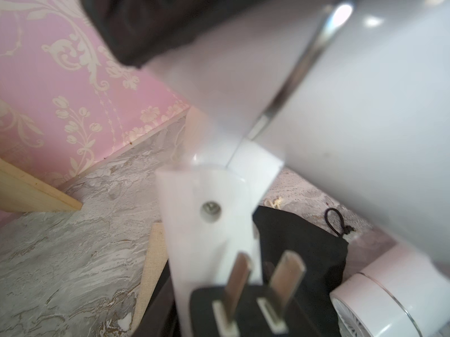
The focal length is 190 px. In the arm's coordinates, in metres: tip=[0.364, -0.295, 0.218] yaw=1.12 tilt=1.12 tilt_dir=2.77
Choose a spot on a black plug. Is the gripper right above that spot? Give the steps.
Black plug: pixel (249, 306)
Going straight down, the gripper lands at: (249, 300)
Gap right in the picture ~ 0.013 m
Gap up in the picture ~ -0.014 m
Picture right, in the arm's axes = (cos(yaw), sin(yaw)) = (cos(1.12), sin(1.12)) = (0.436, 0.900)
Picture up, in the arm's axes = (-sin(yaw), cos(yaw)) = (-0.900, 0.436)
Move = gap right * picture right + gap up * picture up = 0.013 * (0.436, 0.900) + (-0.014) * (-0.900, 0.436) = (0.018, 0.006) m
New position = tip + move = (0.364, -0.295) + (0.018, 0.006) = (0.382, -0.289) m
Length of the move = sqrt(0.018**2 + 0.006**2) = 0.019 m
Lined up (within 0.02 m)? 0.019 < 0.02, so yes
